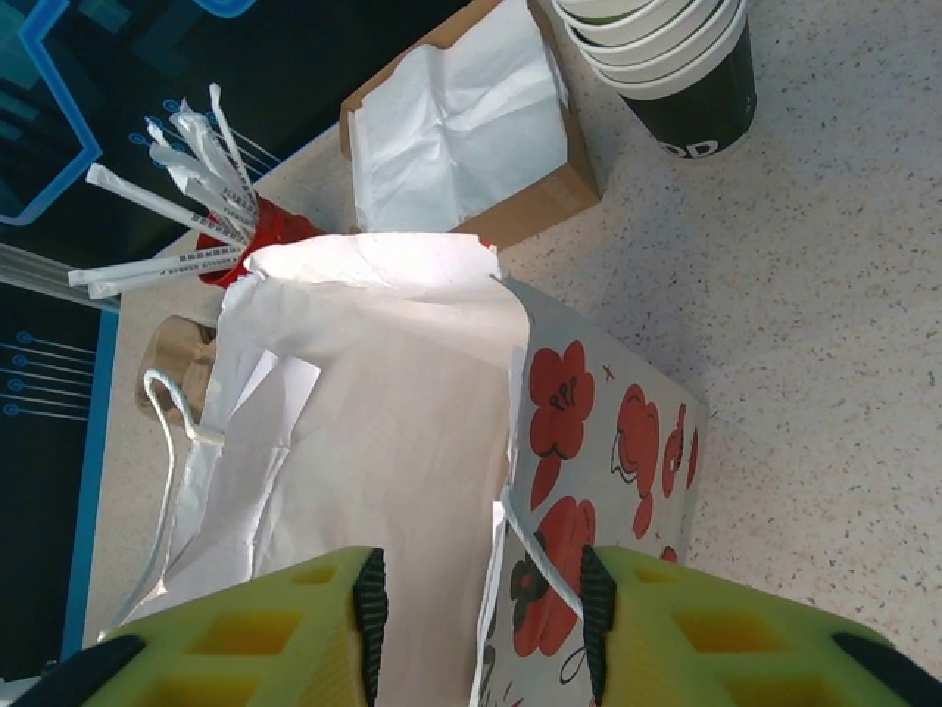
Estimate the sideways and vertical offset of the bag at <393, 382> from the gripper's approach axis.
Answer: left by 3.5 cm; down by 4.4 cm
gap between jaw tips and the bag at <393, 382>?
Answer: 15.6 cm
